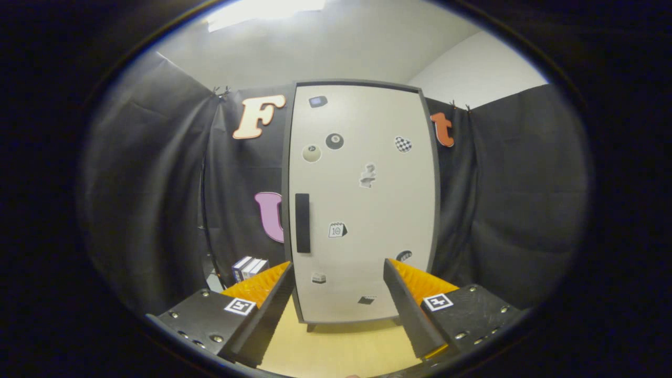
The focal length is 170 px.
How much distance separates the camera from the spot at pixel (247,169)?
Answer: From where the picture was taken, the spot at pixel (247,169) is about 77.0 cm away.
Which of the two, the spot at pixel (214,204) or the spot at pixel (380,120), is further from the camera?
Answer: Between the spot at pixel (214,204) and the spot at pixel (380,120), the more distant from the lens is the spot at pixel (214,204).
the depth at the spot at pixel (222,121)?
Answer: The scene depth at the spot at pixel (222,121) is 74.3 cm.
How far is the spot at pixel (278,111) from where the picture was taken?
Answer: From the viewpoint of this photo, the spot at pixel (278,111) is 77.3 cm away.
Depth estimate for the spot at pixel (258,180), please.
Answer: The spot at pixel (258,180) is at a depth of 77.6 cm.
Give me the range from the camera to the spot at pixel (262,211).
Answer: Relative to the camera, the spot at pixel (262,211) sits at a depth of 77.0 cm.
